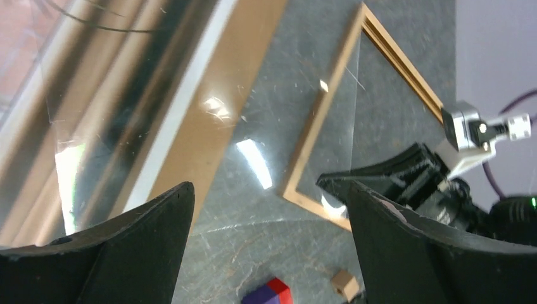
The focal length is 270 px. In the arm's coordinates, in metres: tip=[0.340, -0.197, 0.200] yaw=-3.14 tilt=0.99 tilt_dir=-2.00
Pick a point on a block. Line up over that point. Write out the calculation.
Block: at (344, 281)
Where the gripper would land: (180, 167)
Error right in the image ≈ 0.257 m
Error up in the image ≈ -0.197 m
Image right, in the arm's axes = (cos(yaw), sin(yaw)) = (cos(-3.14), sin(-3.14)) = (-1.000, -0.002)
Image up, in the arm's axes = (-sin(yaw), cos(yaw)) = (0.002, -1.000)
Move = error right * image right + error up * image up = 0.257 * (-1.000, -0.002) + (-0.197) * (0.002, -1.000) = (-0.257, 0.196) m
New position = tip + move = (0.340, -0.197) + (-0.257, 0.196) = (0.083, -0.001) m
Distance to move = sqrt((-0.257)^2 + 0.196^2) = 0.323 m
Lined up before the move (within 0.02 m)? 0.323 >= 0.02, so no
